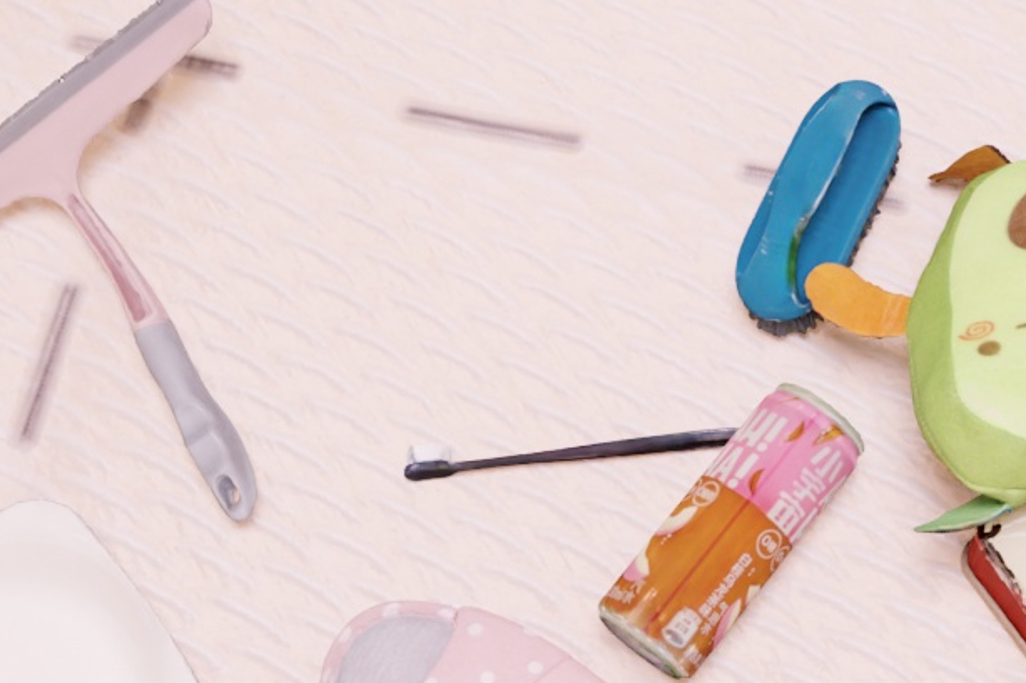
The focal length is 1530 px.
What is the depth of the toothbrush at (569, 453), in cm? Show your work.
Opposite edges: (404, 472), (729, 438)
Real size across the view ~ 16.7 cm
Size in pixels = sqrt((729 - 404)**2 + (472 - 438)**2) = 327 px
Depth = focal length * real size / size in pixels = 1530 * 16.7 / 327 = 78.1 cm
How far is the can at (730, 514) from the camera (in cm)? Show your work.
Opposite edges: (830, 408), (635, 653)
Real size across the view ~ 15.2 cm
Size in pixels = sqrt((830 - 635)**2 + (653 - 408)**2) = 313 px
Depth = focal length * real size / size in pixels = 1530 * 15.2 / 313 = 74.3 cm
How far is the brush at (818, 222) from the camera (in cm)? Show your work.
Opposite edges: (878, 84), (757, 325)
Real size across the view ~ 13.8 cm
Size in pixels = sqrt((878 - 757)**2 + (325 - 84)**2) = 270 px
Depth = focal length * real size / size in pixels = 1530 * 13.8 / 270 = 78.2 cm
